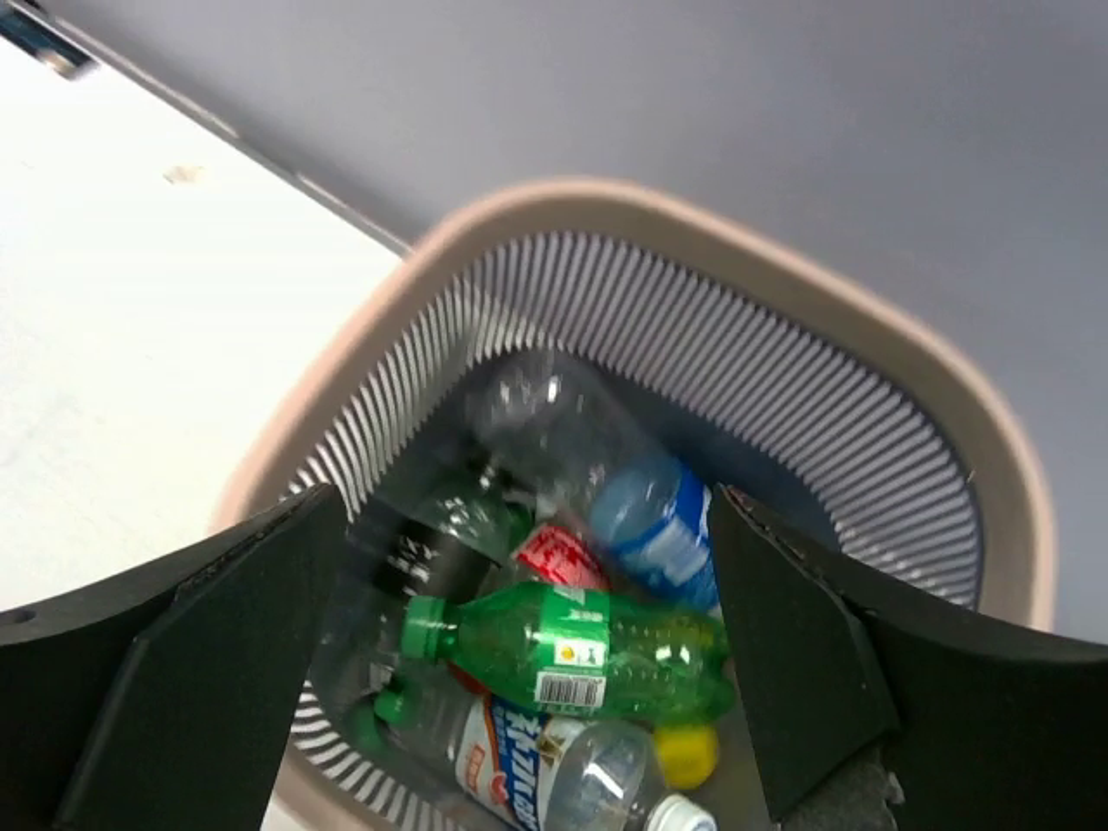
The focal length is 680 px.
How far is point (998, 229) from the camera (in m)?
0.338
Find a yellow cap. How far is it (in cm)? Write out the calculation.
Pixel: (691, 755)
Endpoints: (658, 758), (717, 758)
Span in pixels = 717 - 658 = 59 px
Real span ≈ 3.0 cm
Depth = focal length * real span / span in pixels = 680 * 3.0 / 59 = 34.6 cm
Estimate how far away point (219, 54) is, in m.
0.583
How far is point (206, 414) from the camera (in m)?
0.512
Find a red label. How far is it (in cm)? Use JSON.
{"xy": [558, 558], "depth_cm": 37.5}
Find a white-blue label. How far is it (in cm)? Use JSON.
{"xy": [554, 762], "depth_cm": 31.2}
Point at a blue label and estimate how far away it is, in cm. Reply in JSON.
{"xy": [650, 516], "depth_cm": 33.9}
